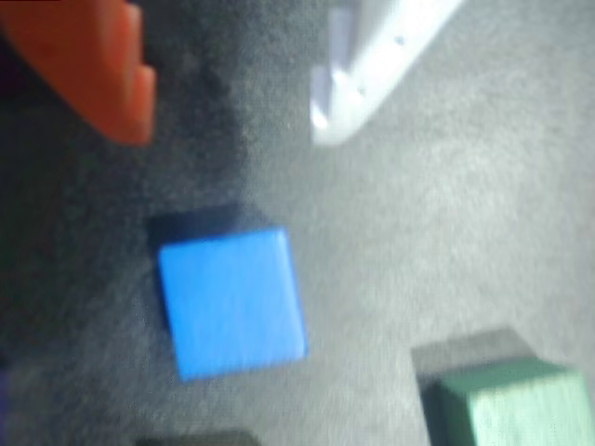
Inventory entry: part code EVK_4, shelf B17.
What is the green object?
The green object looks like a block.
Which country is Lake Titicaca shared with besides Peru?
Bolivia
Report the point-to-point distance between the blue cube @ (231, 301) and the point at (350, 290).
2.6 cm
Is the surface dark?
Yes, the surface is dark grey.
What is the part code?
The part code is EVK_4.
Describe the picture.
Two gripper fingers, one orange-red and one whitish, are above a dark grey surface with colored blocks on it.
